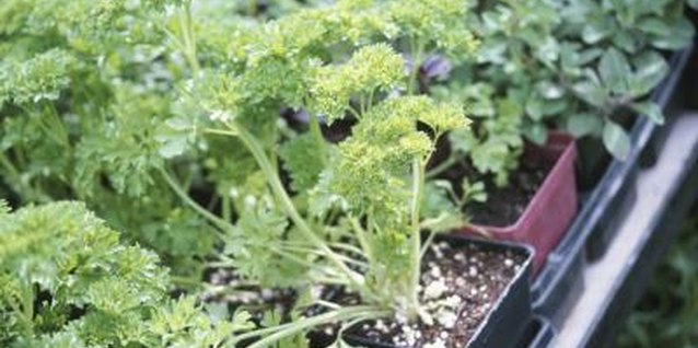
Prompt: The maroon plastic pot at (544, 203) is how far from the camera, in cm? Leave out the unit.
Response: 107.8

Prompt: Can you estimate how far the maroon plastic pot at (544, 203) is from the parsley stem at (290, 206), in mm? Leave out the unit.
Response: 175

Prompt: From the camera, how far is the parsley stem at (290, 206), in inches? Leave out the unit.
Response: 38.9

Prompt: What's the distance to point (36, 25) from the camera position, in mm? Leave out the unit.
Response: 1017

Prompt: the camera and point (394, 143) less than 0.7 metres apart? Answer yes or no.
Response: no

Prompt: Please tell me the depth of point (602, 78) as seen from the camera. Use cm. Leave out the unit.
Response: 113.9

